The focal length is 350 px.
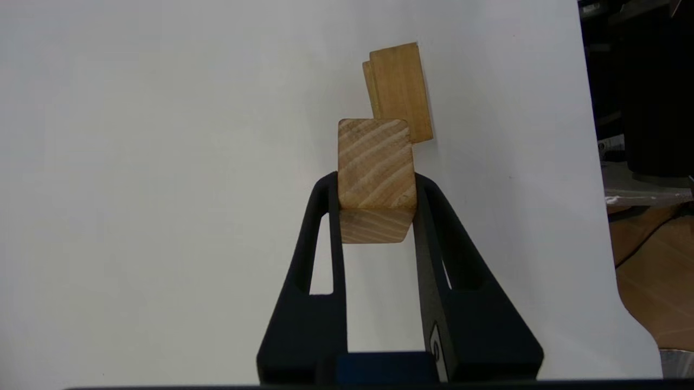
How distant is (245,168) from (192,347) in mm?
172

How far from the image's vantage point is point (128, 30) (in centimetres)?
25.6

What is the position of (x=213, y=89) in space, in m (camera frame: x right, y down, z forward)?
(-0.105, -0.083, 0.262)

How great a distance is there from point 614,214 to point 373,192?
1084 mm

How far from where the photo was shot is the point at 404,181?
0.113 m

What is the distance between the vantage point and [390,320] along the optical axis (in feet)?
0.967

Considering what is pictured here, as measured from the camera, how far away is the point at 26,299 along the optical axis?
0.310 meters

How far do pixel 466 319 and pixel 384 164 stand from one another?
58 mm

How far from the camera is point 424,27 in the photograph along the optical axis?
0.810ft

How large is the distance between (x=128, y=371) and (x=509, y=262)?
1.157 feet

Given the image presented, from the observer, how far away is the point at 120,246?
11.55 inches

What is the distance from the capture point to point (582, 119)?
0.835 ft

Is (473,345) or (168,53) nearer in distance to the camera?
(473,345)

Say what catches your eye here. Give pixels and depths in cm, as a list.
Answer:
- wedge [373,157]: 11.6 cm

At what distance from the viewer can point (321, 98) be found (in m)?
0.260

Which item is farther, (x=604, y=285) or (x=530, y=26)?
(x=604, y=285)

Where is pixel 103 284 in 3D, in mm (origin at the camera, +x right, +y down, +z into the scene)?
(-217, 74, 302)
